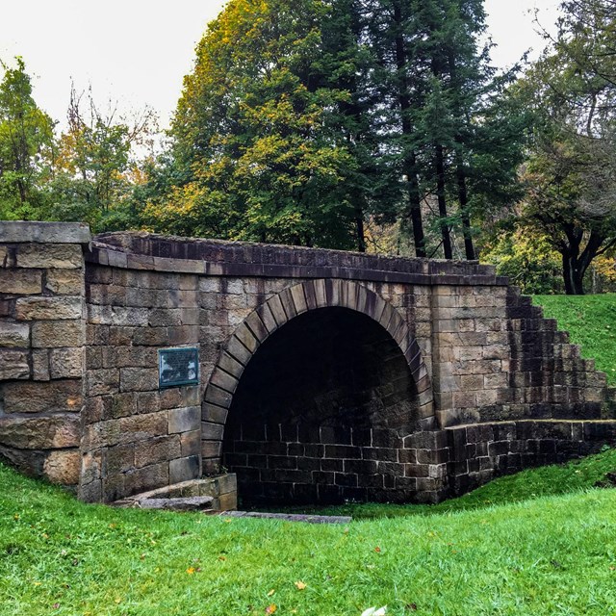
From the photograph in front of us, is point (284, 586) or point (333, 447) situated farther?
point (333, 447)

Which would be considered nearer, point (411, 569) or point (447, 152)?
point (411, 569)

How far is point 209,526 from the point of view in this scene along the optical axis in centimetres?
559

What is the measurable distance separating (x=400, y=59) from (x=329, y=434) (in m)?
11.9

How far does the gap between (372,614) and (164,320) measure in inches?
203

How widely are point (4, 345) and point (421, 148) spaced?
46.1 ft

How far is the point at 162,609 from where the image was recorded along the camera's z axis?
152 inches

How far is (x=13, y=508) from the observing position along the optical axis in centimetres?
479

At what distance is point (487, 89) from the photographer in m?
17.6

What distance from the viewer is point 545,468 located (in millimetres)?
11344

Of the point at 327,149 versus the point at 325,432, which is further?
the point at 327,149

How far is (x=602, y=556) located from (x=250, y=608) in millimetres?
2485

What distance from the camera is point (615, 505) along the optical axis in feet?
19.2

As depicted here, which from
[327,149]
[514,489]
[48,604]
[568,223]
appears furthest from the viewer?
[568,223]

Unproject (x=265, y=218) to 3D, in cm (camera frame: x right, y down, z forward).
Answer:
(-108, -224, 1588)

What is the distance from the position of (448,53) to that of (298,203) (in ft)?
20.1

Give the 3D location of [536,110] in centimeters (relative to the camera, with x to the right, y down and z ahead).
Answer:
(663, -574, 1831)

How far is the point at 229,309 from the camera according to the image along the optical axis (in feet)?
27.3

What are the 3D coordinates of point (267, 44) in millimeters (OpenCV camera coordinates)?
(-1137, -7314, 17531)

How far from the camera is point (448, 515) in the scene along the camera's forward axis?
23.6 feet

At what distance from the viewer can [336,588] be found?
4.12m

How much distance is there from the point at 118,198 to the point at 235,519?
1696 centimetres

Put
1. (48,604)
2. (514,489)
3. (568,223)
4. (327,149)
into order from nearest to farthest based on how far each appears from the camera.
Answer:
(48,604) < (514,489) < (327,149) < (568,223)
